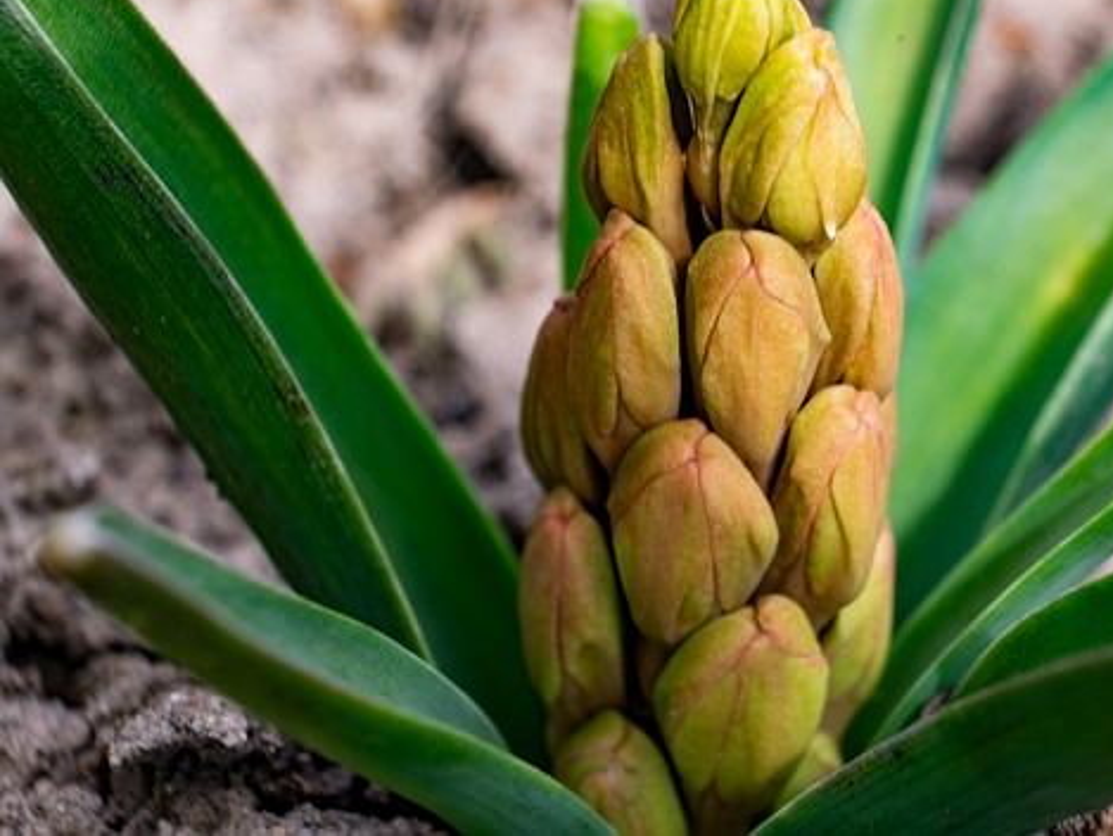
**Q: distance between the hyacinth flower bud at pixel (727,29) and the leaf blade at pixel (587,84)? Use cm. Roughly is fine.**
Straight line: 6 centimetres.

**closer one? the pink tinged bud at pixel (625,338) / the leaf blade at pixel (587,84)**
Pretty sure it's the pink tinged bud.

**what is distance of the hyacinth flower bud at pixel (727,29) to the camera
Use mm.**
About 216 millimetres.

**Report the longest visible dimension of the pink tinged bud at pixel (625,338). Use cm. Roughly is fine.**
close to 2 centimetres

